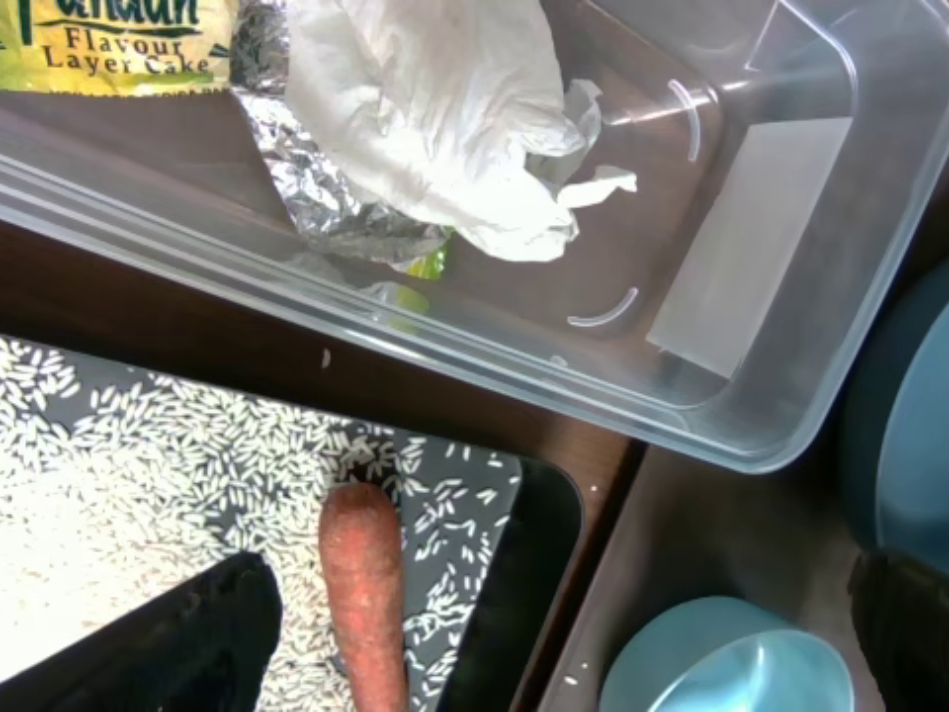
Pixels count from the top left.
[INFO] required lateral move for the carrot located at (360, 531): left
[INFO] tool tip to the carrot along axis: 9.3 cm
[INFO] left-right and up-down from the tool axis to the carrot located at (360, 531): left 6.5 cm; down 7.2 cm
